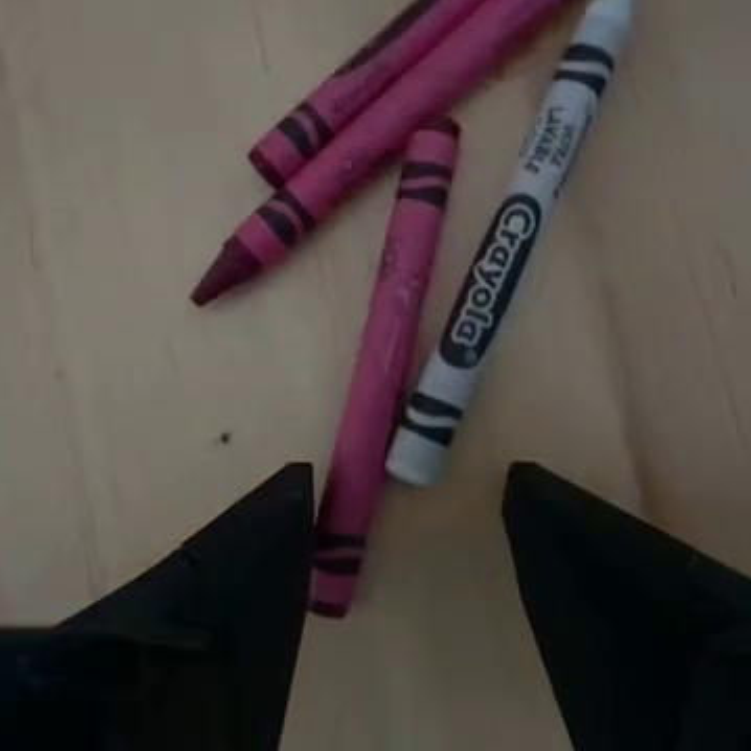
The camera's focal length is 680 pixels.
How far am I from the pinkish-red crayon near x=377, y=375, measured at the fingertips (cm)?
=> 2.2 centimeters.
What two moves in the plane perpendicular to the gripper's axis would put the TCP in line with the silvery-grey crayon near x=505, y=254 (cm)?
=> 1.2 centimeters right / 3.8 centimeters up.
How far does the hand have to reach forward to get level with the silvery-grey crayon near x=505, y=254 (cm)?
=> 0.7 centimeters.
